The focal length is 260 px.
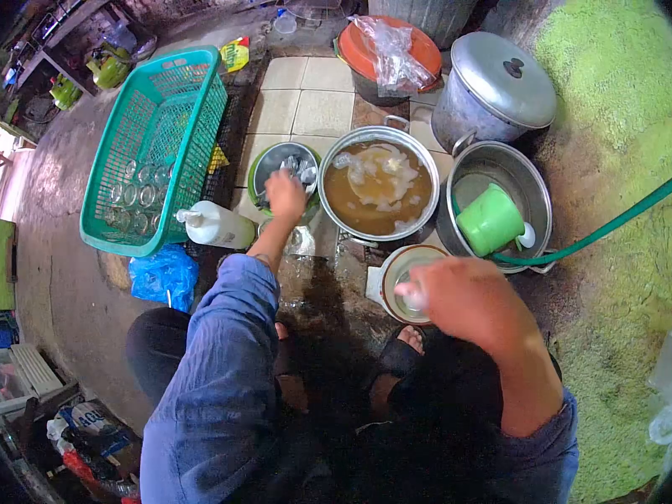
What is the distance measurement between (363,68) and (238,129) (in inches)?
17.83

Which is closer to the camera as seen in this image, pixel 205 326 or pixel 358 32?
pixel 205 326

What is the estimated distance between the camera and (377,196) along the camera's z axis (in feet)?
2.038

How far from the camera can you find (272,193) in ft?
1.784

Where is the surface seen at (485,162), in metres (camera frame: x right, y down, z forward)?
(0.452, -0.270, 0.653)

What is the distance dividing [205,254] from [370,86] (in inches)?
28.73

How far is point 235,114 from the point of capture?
28.49 inches

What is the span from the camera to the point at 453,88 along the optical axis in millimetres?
540

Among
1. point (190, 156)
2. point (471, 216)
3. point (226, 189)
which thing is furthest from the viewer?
point (226, 189)

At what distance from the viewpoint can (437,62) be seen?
0.595m

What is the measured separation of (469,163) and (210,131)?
771 mm

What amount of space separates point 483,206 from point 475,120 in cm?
25.6

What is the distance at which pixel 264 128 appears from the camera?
0.810m

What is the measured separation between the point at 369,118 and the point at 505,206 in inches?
21.97

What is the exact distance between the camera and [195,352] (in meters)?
0.229

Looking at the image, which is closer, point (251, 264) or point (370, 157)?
point (251, 264)

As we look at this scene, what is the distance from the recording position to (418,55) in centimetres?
57.4

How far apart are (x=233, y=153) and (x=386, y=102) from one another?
521 mm

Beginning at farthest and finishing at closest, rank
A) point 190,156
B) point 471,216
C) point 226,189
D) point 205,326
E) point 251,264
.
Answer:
point 226,189
point 190,156
point 471,216
point 251,264
point 205,326

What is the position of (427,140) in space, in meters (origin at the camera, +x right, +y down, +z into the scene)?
(0.313, -0.382, 0.790)

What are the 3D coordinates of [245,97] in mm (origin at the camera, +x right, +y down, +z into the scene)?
(-322, -543, 754)

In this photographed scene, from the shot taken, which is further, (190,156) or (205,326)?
(190,156)

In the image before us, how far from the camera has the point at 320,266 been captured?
789mm
